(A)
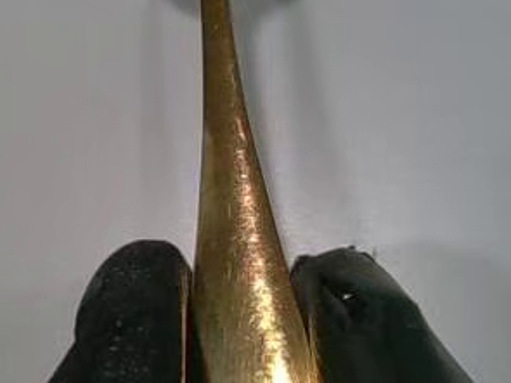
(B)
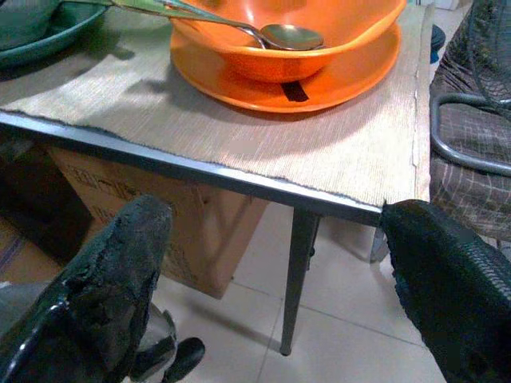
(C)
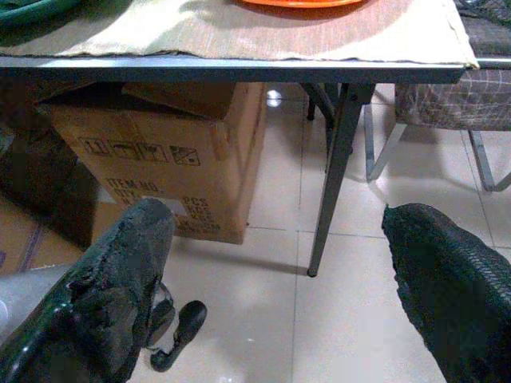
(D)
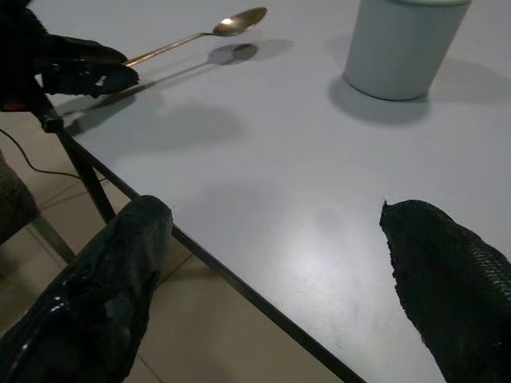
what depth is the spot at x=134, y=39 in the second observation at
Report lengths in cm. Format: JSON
{"estimate_cm": 34.6}
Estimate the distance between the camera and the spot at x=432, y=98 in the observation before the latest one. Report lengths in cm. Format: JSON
{"estimate_cm": 67.1}
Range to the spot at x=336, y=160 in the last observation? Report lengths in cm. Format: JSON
{"estimate_cm": 21.7}
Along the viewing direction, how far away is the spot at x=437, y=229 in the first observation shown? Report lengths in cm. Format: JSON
{"estimate_cm": 11.9}
